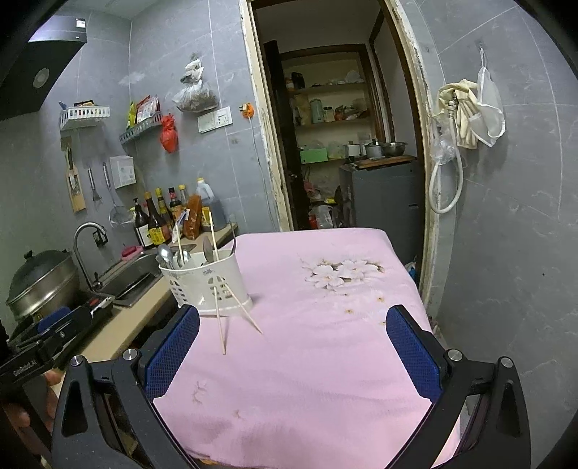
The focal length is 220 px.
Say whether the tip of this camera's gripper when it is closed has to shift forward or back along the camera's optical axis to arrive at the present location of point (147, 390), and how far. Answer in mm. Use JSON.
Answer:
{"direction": "back", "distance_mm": 78}

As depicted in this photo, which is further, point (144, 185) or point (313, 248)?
point (144, 185)

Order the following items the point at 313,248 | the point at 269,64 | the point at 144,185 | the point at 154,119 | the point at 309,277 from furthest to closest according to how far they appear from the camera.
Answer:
the point at 269,64 → the point at 144,185 → the point at 154,119 → the point at 313,248 → the point at 309,277

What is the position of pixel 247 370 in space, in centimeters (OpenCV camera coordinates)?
(-6.6, 19.4, 29.5)

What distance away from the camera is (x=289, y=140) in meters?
1.65

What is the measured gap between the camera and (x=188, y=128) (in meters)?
0.88

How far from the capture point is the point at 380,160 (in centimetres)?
123.1

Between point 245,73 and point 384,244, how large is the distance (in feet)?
2.91

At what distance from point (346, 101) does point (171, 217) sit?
1.92 meters

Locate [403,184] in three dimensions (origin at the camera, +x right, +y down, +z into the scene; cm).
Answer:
(68.9, -35.6, 119.6)

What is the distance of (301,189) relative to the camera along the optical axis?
1.76 metres

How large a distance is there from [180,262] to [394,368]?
46.2 cm

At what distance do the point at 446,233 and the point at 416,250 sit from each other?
49.3cm

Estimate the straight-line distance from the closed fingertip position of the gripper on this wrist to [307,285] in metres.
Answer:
0.37

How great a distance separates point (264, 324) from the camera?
39.6cm

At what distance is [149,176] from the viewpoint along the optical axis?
100.3cm

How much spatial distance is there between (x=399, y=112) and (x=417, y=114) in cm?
79.1

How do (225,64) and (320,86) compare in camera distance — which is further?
(320,86)

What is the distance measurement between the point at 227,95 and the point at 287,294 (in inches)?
34.26

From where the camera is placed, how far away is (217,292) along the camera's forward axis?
41.3 centimetres

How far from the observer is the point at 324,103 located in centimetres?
187.6

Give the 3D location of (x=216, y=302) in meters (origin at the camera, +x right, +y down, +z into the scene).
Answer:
(-0.140, 0.113, 0.396)

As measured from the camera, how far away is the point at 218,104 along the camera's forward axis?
815mm

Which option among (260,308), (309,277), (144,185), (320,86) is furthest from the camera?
(320,86)

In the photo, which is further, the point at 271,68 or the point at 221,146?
the point at 271,68

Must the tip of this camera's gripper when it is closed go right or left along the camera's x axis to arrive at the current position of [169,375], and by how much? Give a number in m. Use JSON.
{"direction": "left", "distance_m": 0.050}

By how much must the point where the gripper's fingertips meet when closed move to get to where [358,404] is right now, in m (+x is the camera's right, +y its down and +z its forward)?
(0.083, 0.164, 0.083)
